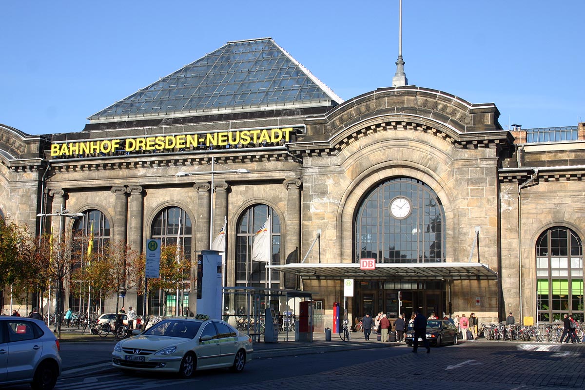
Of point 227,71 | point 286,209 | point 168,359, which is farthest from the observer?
point 227,71

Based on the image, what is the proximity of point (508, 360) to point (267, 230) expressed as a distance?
824 inches

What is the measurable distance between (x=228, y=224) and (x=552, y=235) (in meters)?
20.8

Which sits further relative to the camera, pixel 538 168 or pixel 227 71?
pixel 227 71

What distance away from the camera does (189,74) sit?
64.3 meters

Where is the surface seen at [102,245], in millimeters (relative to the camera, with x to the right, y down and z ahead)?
(-13598, 3604, 55312)

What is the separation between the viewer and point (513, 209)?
4594cm

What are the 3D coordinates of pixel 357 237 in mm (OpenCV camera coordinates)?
(4033, 2633, 48344)

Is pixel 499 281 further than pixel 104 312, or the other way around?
pixel 104 312

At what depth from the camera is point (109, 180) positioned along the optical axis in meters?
55.2

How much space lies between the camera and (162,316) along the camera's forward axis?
164 feet

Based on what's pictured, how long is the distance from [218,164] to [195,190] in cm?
254

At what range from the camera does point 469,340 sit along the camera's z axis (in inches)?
1673

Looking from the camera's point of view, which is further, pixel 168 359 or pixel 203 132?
pixel 203 132

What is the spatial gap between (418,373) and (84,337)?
2382 centimetres

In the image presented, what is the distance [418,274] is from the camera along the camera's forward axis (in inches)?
1793

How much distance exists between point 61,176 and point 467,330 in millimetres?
30969

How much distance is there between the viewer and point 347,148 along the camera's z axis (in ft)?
158

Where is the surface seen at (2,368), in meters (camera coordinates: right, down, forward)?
(-5.90, 3.54, 15.76)

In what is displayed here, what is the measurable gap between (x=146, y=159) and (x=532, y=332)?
2778cm

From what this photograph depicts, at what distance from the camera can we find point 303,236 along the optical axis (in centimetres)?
4875

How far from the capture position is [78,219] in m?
53.7

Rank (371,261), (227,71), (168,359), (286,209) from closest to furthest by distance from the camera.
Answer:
1. (168,359)
2. (371,261)
3. (286,209)
4. (227,71)
